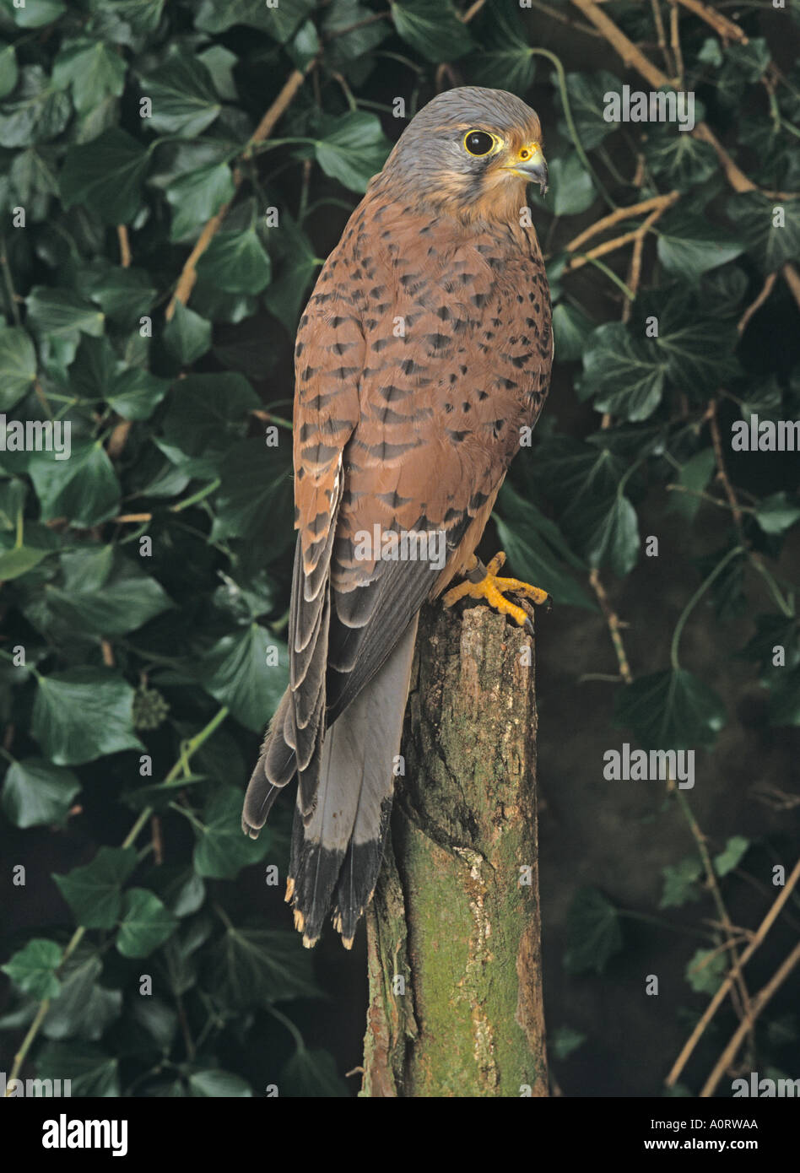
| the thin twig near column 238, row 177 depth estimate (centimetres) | 66.6 |
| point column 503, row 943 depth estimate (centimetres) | 54.7 |
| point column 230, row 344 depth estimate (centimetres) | 69.5 |
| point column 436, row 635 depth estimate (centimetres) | 53.9 |
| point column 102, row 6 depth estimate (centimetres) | 65.8 |
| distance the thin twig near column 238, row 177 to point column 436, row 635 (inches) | 9.4 |
